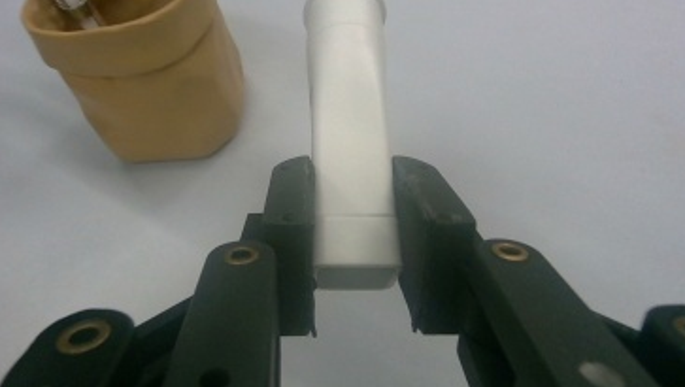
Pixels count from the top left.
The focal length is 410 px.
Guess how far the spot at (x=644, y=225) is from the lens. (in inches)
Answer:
Close to 6.8 in.
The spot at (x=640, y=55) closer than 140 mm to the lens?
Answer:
nope
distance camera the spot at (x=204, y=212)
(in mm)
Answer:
It's about 182 mm away.
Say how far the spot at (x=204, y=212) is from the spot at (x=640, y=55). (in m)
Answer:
Around 0.246 m, point to point.
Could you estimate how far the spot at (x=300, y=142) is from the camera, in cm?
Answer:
Roughly 20.3 cm.
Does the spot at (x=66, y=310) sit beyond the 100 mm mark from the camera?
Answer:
yep
